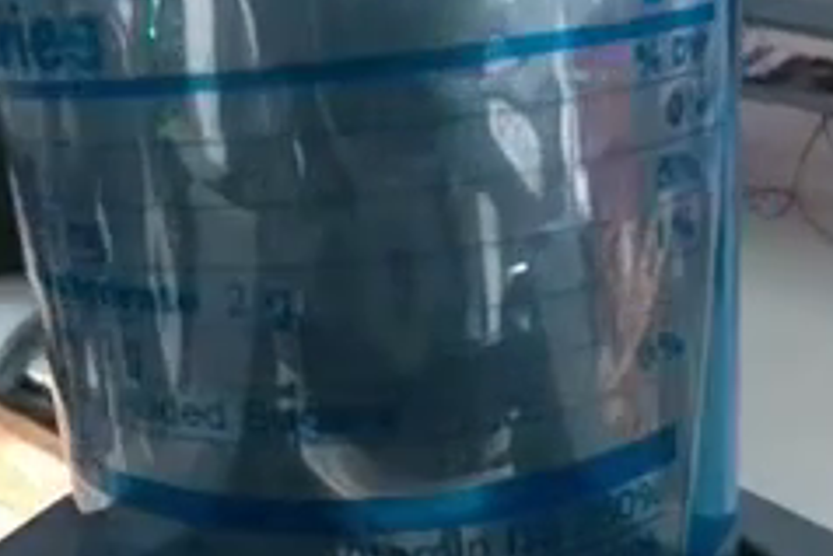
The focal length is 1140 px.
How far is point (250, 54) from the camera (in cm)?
6.4
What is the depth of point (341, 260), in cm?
6.7
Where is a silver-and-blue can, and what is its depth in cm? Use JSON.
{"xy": [376, 288], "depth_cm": 6.7}
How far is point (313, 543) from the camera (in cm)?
7.2
